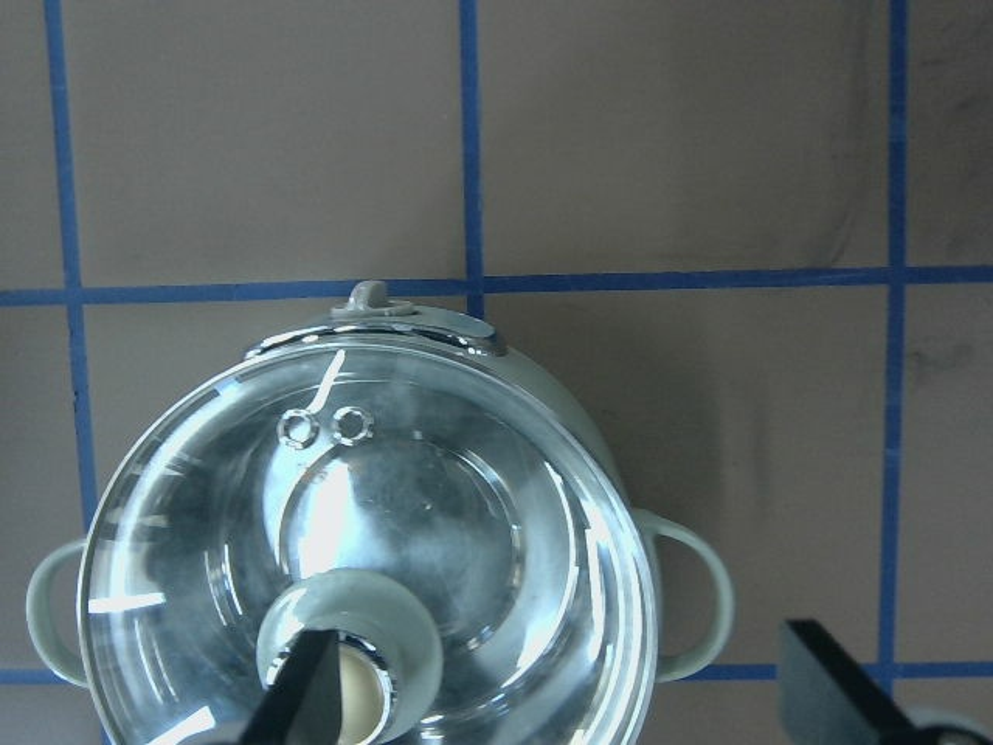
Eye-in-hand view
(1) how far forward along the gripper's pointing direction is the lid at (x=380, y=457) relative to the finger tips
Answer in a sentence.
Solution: Along the gripper's pointing direction, the lid lies ahead of the fingertips by 9 inches.
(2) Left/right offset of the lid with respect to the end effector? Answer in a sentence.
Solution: The arm's lateral step to align the jaws with the lid is 3 inches left.
